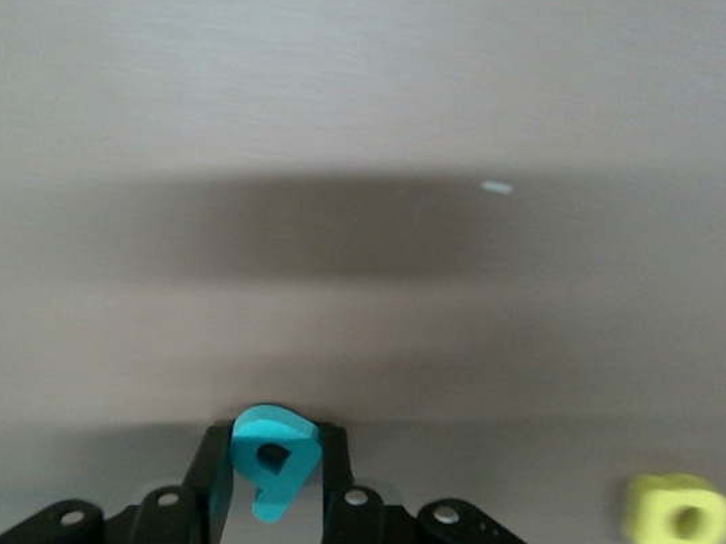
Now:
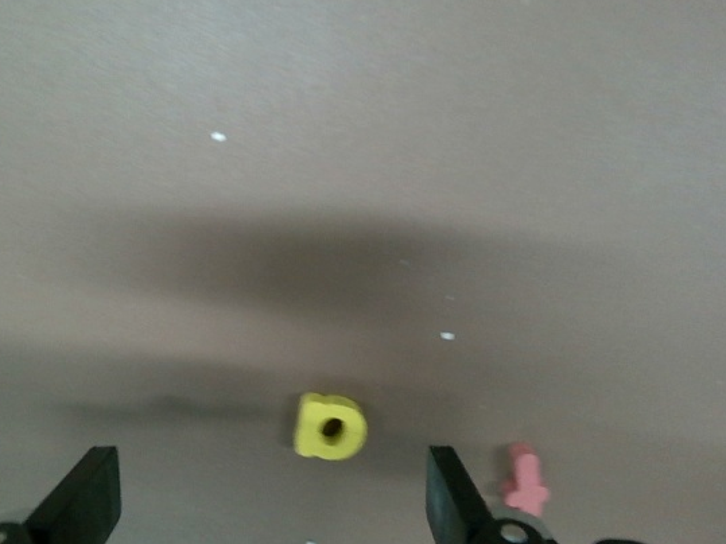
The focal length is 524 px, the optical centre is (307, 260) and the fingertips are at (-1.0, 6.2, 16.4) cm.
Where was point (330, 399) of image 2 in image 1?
[676, 483]
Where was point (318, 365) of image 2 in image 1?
[649, 439]
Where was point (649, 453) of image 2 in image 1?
out of view
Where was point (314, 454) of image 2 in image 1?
out of view
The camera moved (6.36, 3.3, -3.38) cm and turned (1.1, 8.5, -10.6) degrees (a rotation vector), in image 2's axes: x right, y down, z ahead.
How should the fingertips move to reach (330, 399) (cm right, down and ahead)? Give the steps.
Same point in image 1: (676, 483)
Lens distortion: small
Without the rotation = (676, 483) rotated by (-1.1, -8.5, 10.6) degrees = (530, 529)
Shift in x = 530 - 330 = 200 px
Pixels from centre = 530 - 307 = 223 px
Depth = (focal length * move right - pixels from centre * move ahead) / shift = (524 * 6.36 - 223 * (-3.38)) / 200 = (3332.64 - (-753.74)) / 200 = 4086.38 / 200 = 20.4 cm
Right of the camera = (x - centre x) * depth / focal length = (330 - 307) * 20.4 / 524 = 0.9 cm
Down from the camera = (y - centre y) * depth / focal length = (399 - 260) * 20.4 / 524 = 5.4 cm
Offset = (right, down, depth) - fingertips = (0.9, 5.4, 20.4) - (-1.0, 6.2, 16.4) = (1.9, -0.8, 4.0) cm
If I closed now, would that point be between the fingertips? no
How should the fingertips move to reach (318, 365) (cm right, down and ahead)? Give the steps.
Same point in image 1: (649, 439)
Lens distortion: small
Without the rotation = (649, 439) rotated by (-1.1, -8.5, 10.6) degrees = (514, 486)
Shift in x = 514 - 318 = 196 px
Pixels from centre = 514 - 307 = 207 px
Depth = (focal length * move right - pixels from centre * move ahead) / shift = (524 * 6.36 - 207 * (-3.38)) / 196 = (3332.64 - (-699.66)) / 196 = 4032.3 / 196 = 20.6 cm
Right of the camera = (x - centre x) * depth / focal length = (318 - 307) * 20.6 / 524 = 0.4 cm
Down from the camera = (y - centre y) * depth / focal length = (365 - 260) * 20.6 / 524 = 4.1 cm
Offset = (right, down, depth) - fingertips = (0.4, 4.1, 20.6) - (-1.0, 6.2, 16.4) = (1.4, -2.1, 4.2) cm
If I closed now, would that point be between the fingertips? no
